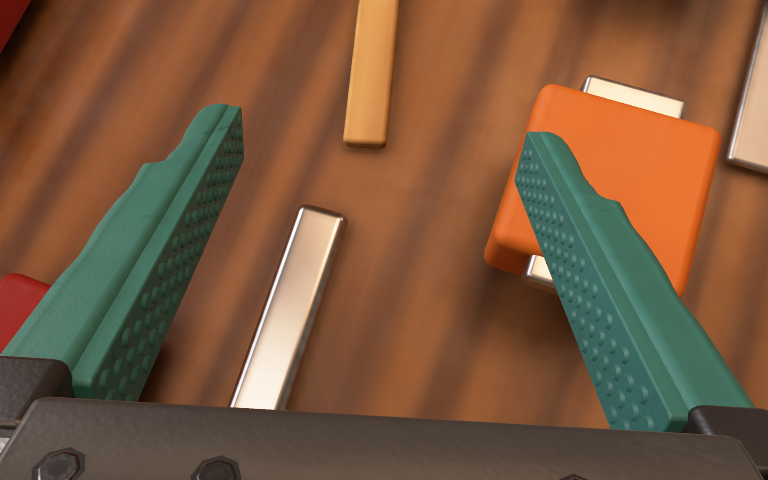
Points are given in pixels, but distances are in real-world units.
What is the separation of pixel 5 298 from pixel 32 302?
15mm

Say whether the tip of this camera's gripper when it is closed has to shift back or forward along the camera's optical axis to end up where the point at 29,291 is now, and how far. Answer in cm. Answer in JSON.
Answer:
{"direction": "forward", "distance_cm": 12.0}

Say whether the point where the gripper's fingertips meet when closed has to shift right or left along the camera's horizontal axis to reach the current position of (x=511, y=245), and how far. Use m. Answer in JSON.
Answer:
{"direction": "right", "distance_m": 0.053}

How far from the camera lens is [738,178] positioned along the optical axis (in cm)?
31.0

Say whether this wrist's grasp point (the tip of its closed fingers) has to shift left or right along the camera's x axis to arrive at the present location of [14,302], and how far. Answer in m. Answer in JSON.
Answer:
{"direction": "left", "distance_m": 0.186}

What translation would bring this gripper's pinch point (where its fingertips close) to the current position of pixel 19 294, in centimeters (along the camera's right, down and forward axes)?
(-18.4, 5.5, 12.0)

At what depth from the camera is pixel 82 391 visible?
78mm

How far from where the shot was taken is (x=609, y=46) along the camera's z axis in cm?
33.6

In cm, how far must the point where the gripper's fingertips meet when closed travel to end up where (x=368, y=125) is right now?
16.1

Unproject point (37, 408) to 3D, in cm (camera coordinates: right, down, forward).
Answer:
(-3.7, 1.8, 6.1)

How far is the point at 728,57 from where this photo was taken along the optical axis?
329 mm

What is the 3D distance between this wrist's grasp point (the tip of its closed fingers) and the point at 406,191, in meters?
0.156

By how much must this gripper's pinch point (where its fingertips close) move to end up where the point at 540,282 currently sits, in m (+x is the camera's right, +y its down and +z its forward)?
(0.065, 0.045, 0.067)

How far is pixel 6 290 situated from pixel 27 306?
0.049 feet

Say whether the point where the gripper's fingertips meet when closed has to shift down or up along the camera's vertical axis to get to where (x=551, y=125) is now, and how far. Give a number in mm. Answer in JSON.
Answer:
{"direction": "up", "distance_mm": 22}

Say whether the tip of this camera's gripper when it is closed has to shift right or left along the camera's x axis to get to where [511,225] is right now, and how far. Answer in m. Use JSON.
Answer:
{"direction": "right", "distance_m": 0.053}

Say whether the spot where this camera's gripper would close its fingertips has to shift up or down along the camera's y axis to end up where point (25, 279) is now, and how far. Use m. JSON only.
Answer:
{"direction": "down", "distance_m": 0.048}

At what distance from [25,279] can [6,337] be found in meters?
0.030

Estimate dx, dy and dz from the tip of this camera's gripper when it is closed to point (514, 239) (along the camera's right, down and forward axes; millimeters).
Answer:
(54, 28, 69)

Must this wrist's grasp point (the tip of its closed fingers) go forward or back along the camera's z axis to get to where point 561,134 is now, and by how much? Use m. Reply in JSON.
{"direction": "forward", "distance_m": 0.078}
